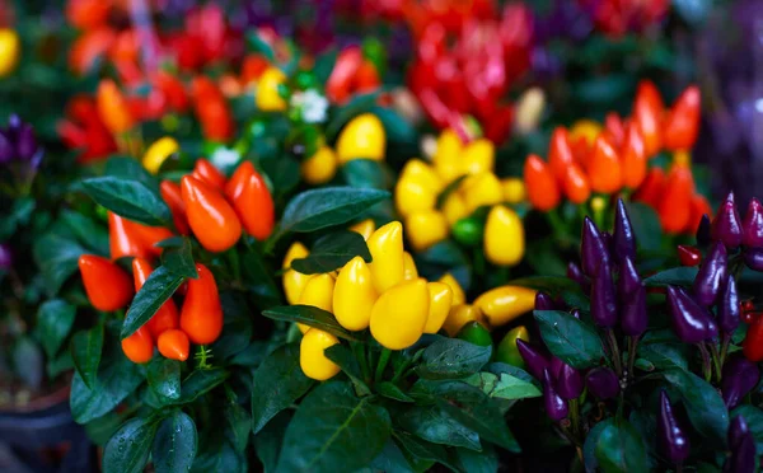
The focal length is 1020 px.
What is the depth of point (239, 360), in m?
0.394
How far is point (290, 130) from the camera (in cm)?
49.1
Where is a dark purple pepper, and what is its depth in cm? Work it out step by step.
Position in the image: (670, 432)
Opposite edges: (660, 392), (679, 462)
Size in the image = sqrt((679 - 660)**2 + (462 - 392)**2) = 73 px
Physical size ~ 2.4 cm
Distance from the camera = focal length * physical size / size in the image = 1020 * 2.4 / 73 = 33.5 cm
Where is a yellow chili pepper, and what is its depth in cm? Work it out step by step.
Position in the image: (354, 295)
Opposite edges: (352, 329), (356, 257)
Size in the image = sqrt((356 - 352)**2 + (329 - 257)**2) = 72 px
Physical size ~ 2.5 cm
Distance from the camera = focal length * physical size / size in the image = 1020 * 2.5 / 72 = 35.4 cm
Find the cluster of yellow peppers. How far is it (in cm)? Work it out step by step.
Position in the image: (389, 299)
Opposite edges: (288, 299), (534, 296)
Size in the image = sqrt((534 - 288)**2 + (299 - 296)**2) = 246 px
Physical size ~ 8.7 cm
Distance from the camera = focal length * physical size / size in the image = 1020 * 8.7 / 246 = 36.1 cm
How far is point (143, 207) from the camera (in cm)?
40.3
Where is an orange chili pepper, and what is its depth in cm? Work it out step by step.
Position in the image: (202, 308)
Opposite edges: (201, 343), (202, 265)
Size in the image = sqrt((202 - 201)**2 + (343 - 265)**2) = 78 px
Physical size ~ 2.9 cm
Distance from the camera = focal length * physical size / size in the image = 1020 * 2.9 / 78 = 37.9 cm
